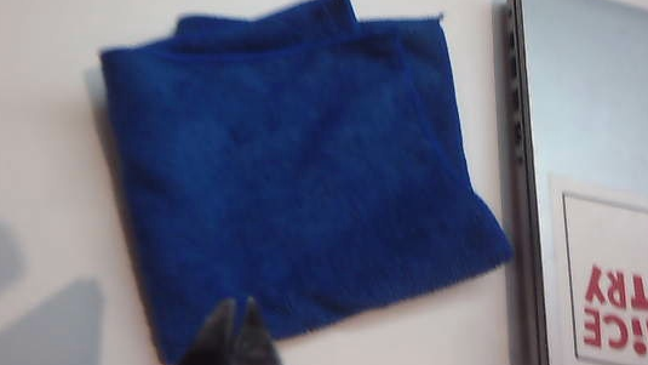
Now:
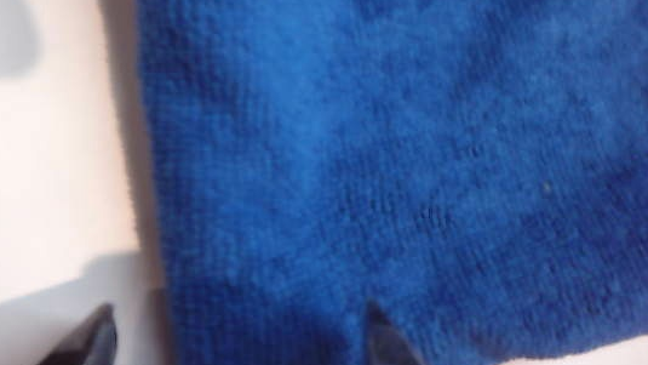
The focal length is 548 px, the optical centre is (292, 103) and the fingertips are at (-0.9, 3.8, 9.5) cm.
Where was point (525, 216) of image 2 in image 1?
[343, 232]
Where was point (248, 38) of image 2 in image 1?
[169, 161]
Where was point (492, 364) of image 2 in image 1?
[332, 314]
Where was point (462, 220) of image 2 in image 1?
[305, 238]
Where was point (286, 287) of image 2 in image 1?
[204, 277]
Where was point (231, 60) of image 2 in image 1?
[162, 172]
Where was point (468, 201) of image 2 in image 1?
[308, 228]
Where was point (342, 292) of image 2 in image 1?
[238, 279]
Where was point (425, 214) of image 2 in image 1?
[283, 237]
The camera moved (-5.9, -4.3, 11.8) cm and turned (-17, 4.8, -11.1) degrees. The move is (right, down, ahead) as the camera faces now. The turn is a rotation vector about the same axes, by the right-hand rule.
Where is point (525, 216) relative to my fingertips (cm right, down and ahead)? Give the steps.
Match in image 1: (343, 232)
Lens distortion: small
With the camera's turn undone = (343, 232) rotated by (17, -4.8, 11.1) degrees = (287, 71)
Disparity in x = 287 - 525 = -238 px
Pixels from centre = 287 - 292 = -5 px
Depth = (focal length · move right - pixels from centre · move ahead) / disparity = (548 · (-5.9) - (-5) · 11.8) / (-238) = (-3233.2 - (-59)) / (-238) = -3174.2 / (-238) = 13.3 cm
Right of the camera = (x - centre x) · depth / focal length = (525 - 292) · 13.3 / 548 = 5.7 cm
Down from the camera = (y - centre y) · depth / focal length = (216 - 103) · 13.3 / 548 = 2.7 cm
From the fingertips = (right, down, depth) - fingertips = (5.7, 2.7, 13.3) - (-0.9, 3.8, 9.5) = (6.6, -1.1, 3.8) cm
Is that point where the fingertips would close? no
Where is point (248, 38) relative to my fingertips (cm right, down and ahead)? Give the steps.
Match in image 1: (169, 161)
Lens distortion: small
With the camera's turn undone = (169, 161) rotated by (17, -4.8, 11.1) degrees = (124, -34)
Disparity in x = 124 - 248 = -124 px
Pixels from centre = 124 - 292 = -168 px
Depth = (focal length · move right - pixels from centre · move ahead) / disparity = (548 · (-5.9) - (-168) · 11.8) / (-124) = (-3233.2 - (-1982.4)) / (-124) = -1250.8 / (-124) = 10.1 cm
Right of the camera = (x - centre x) · depth / focal length = (248 - 292) · 10.1 / 548 = -0.8 cm
Down from the camera = (y - centre y) · depth / focal length = (38 - 103) · 10.1 / 548 = -1.2 cm
From the fingertips = (right, down, depth) - fingertips = (-0.8, -1.2, 10.1) - (-0.9, 3.8, 9.5) = (0.1, -5.0, 0.6) cm
Is that point where the fingertips would close? no
